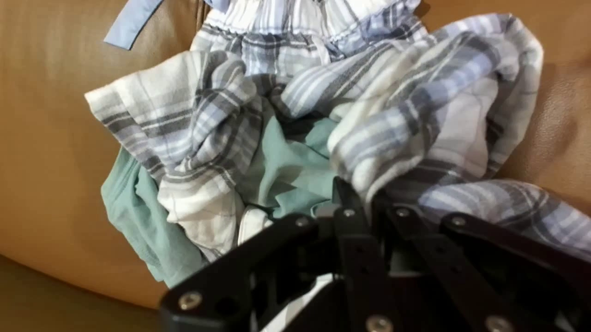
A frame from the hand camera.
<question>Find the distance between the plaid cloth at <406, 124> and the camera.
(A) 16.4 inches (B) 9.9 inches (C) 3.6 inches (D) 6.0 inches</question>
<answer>(D) 6.0 inches</answer>
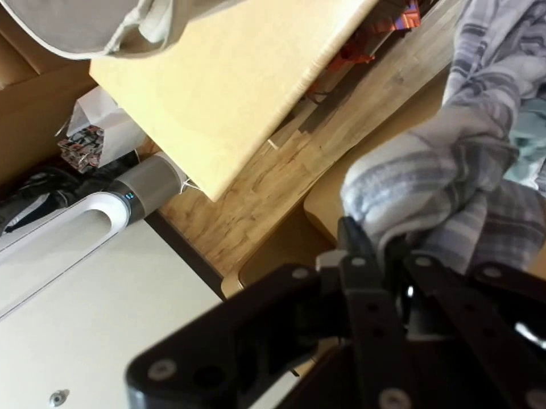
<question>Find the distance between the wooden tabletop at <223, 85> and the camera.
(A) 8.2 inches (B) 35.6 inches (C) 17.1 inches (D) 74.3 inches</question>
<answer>(B) 35.6 inches</answer>
